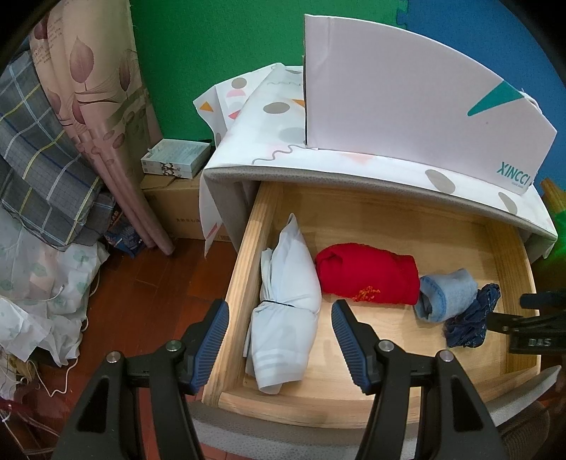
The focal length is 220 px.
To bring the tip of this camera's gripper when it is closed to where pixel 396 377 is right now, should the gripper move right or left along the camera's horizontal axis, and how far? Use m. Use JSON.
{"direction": "right", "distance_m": 0.039}

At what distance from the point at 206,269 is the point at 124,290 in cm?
33.4

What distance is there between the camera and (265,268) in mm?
220

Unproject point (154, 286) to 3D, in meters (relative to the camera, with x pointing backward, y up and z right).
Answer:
(-0.624, -0.140, -0.412)

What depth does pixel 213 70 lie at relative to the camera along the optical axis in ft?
1.316

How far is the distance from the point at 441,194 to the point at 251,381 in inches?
9.98

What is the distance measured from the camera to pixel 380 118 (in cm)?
13.5

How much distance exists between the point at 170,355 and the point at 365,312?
8.75 inches

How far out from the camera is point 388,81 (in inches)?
4.24

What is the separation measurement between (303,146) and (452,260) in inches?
10.97

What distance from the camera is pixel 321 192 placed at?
1.052ft

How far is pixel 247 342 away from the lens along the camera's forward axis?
0.619 ft

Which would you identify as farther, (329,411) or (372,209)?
(372,209)

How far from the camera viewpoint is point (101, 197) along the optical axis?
0.458m

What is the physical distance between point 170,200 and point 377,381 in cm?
60.3

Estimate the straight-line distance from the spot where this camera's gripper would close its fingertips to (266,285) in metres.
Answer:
0.087

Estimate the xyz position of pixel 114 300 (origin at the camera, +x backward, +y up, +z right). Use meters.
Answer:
(-0.593, -0.204, -0.587)

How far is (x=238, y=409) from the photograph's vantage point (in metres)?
0.125

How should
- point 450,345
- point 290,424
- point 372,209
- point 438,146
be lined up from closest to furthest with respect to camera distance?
point 290,424 < point 438,146 < point 450,345 < point 372,209

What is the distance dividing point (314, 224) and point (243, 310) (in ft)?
0.548

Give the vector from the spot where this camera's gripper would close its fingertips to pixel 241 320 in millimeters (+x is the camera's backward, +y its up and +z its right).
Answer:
(-49, -32, -33)

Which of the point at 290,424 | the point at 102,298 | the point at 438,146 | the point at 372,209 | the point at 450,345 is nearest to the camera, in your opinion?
the point at 290,424

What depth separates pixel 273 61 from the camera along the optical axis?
0.376 meters

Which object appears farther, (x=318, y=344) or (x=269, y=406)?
(x=318, y=344)

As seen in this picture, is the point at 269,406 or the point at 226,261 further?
the point at 226,261

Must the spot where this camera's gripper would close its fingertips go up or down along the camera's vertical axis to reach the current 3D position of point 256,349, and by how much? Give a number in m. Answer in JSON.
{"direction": "down", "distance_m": 0.056}

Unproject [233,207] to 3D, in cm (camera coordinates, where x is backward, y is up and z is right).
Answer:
(-22.0, 3.7, -4.7)
